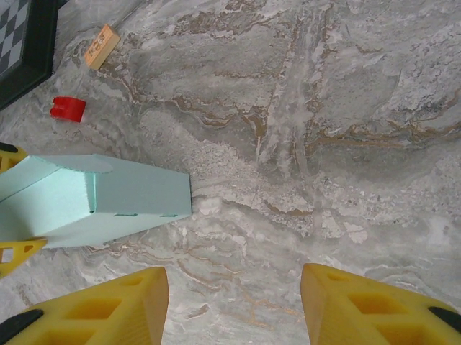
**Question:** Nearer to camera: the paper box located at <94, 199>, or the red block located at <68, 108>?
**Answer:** Should be the paper box.

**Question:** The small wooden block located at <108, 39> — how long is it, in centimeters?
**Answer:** 6 centimeters or so.

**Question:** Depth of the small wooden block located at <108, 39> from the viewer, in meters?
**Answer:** About 0.38 meters from the camera.

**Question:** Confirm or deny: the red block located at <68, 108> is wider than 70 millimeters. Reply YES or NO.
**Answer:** NO

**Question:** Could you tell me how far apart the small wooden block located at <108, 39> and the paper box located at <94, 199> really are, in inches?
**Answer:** About 12 inches apart.

